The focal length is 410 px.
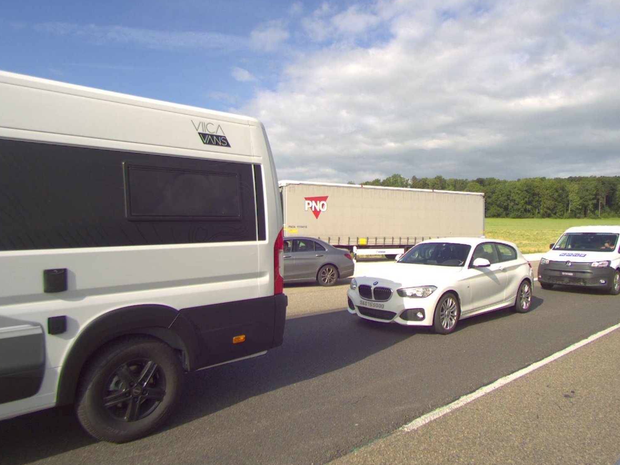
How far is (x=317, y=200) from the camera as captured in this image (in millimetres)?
21154

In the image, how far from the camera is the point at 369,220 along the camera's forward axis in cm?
2245

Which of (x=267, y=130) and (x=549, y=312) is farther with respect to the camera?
(x=549, y=312)

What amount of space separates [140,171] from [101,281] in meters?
0.82

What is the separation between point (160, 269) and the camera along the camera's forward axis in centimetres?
309

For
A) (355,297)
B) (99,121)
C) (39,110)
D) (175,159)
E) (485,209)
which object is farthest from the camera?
(485,209)

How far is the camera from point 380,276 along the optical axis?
655cm

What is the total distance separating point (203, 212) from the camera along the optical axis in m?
3.34

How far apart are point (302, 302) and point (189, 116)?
6024mm

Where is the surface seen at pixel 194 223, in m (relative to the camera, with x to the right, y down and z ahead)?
(-0.90, -0.07, 3.26)

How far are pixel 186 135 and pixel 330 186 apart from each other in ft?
60.2

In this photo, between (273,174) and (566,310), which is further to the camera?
(566,310)

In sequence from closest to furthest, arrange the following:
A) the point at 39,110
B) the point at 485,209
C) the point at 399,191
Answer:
1. the point at 39,110
2. the point at 399,191
3. the point at 485,209

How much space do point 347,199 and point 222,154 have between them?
18.6 metres

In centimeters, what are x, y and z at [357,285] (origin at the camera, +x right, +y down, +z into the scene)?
(77, 82, 667)

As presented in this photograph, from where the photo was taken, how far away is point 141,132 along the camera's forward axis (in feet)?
10.2

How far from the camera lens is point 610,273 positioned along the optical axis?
33.0 feet

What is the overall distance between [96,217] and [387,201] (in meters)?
21.0

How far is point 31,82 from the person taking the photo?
271cm

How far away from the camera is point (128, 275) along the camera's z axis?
2.96 meters

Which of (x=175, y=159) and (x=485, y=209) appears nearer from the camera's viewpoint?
(x=175, y=159)

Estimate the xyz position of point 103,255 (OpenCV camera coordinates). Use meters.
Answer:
(-1.42, 0.15, 2.86)

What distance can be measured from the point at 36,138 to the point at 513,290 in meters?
7.46
